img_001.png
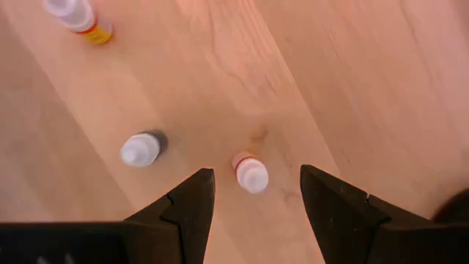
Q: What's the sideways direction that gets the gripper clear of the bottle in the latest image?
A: Right.
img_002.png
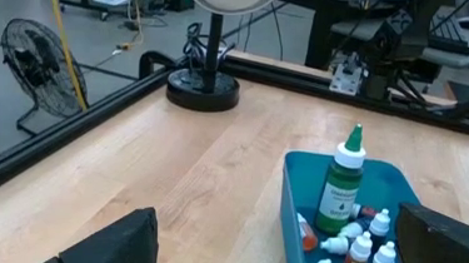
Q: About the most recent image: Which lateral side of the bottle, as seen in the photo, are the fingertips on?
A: Left.
